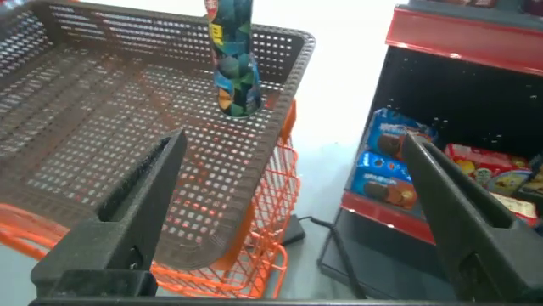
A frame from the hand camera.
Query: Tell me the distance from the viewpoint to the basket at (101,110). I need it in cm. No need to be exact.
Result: 42 centimetres.
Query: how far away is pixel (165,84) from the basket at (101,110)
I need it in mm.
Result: 105 millimetres.
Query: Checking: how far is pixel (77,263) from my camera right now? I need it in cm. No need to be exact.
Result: 7 centimetres.
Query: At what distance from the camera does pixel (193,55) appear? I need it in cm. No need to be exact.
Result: 47 centimetres.
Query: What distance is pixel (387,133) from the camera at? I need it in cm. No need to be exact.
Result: 68 centimetres.
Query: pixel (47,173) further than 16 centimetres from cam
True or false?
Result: True.
